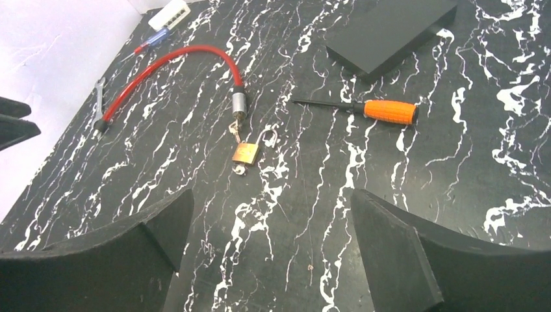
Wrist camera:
Between the padlock at pixel (246, 151) and the spot at (200, 128), the distance is 5.0 inches.
Between the spot at (349, 215) and the spot at (47, 89), the distance is 30.9 inches.
Between the spot at (206, 185) and the spot at (255, 83), the distance is 7.9 inches.
Between the spot at (329, 173) and the spot at (424, 156), the distance is 4.5 inches.
Of the spot at (255, 83) and the padlock at pixel (246, 151), the one nearer the lens is the padlock at pixel (246, 151).
Along the camera's viewing axis, the spot at (349, 215) is 13.1 inches out.
